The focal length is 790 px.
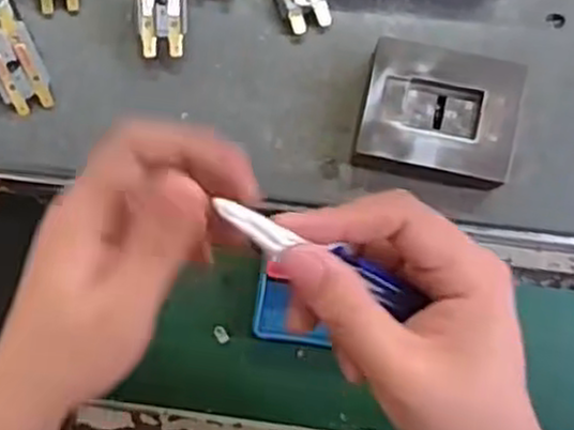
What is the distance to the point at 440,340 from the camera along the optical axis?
0.947 feet

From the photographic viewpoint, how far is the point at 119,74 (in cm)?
45.1

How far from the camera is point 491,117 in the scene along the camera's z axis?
436 mm

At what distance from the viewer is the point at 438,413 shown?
294 millimetres

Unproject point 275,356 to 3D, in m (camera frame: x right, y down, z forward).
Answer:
(-0.007, 0.085, 0.470)

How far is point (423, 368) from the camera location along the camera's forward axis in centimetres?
28.9

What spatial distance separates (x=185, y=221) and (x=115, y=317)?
0.04 metres

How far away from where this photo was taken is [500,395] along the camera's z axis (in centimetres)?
29.9

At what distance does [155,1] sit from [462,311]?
24.6 cm

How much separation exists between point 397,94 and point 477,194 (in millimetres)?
73

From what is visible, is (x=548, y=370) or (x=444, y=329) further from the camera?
(x=548, y=370)

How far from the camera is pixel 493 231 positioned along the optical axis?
0.46 meters

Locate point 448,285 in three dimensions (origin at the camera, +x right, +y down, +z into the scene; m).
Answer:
(0.057, 0.025, 0.290)

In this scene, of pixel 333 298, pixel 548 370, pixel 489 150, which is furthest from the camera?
pixel 548 370

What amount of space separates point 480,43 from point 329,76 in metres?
0.09

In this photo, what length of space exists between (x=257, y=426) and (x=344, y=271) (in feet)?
0.69

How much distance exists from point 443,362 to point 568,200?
0.680ft

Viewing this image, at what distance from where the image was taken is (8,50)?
0.42 metres

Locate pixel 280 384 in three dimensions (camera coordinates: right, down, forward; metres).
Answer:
(-0.005, 0.102, 0.470)

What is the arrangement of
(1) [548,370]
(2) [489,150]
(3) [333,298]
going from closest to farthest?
(3) [333,298]
(2) [489,150]
(1) [548,370]

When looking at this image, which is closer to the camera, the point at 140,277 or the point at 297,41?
the point at 140,277

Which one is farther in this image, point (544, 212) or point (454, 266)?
point (544, 212)

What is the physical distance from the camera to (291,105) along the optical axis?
45.4 cm
